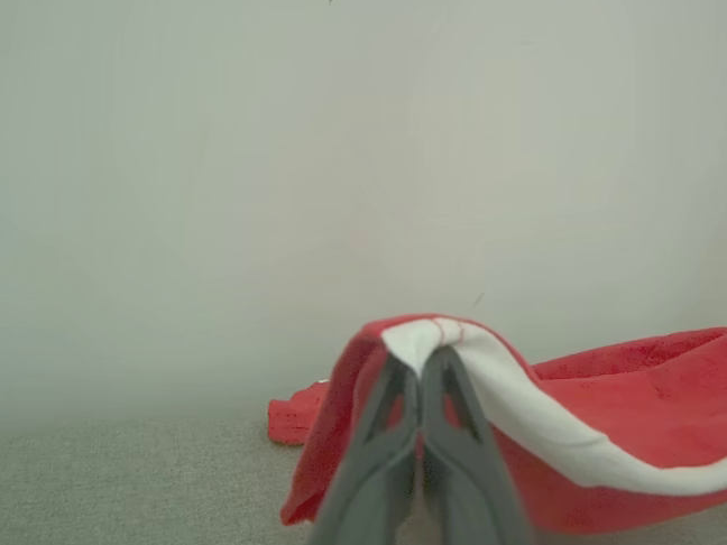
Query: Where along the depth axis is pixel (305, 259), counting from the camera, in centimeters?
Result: Approximately 46.1 cm
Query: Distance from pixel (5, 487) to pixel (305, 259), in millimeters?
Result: Approximately 259 mm
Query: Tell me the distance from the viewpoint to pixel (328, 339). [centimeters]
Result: Approximately 50.1 cm
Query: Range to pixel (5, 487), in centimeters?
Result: Approximately 26.0 cm
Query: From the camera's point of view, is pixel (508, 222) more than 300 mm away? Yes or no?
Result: Yes
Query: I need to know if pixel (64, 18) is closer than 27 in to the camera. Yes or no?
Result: Yes
